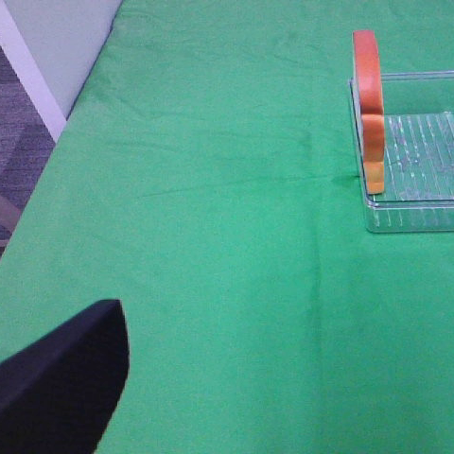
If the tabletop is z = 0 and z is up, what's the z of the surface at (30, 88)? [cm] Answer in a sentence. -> It's 3.4 centimetres up.
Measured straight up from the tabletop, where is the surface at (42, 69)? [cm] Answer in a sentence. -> Its height is 5.5 centimetres.
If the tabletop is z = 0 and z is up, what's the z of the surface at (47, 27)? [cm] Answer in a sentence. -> It's 8.1 centimetres up.
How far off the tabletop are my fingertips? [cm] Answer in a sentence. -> I'd estimate 24.7 centimetres.
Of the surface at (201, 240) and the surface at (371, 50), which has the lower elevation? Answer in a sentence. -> It's the surface at (201, 240).
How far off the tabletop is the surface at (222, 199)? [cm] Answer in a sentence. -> It's 0.0 centimetres up.
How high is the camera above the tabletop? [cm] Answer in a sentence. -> The camera is at 36.0 centimetres.
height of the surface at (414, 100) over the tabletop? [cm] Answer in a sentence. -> It's 1.5 centimetres up.
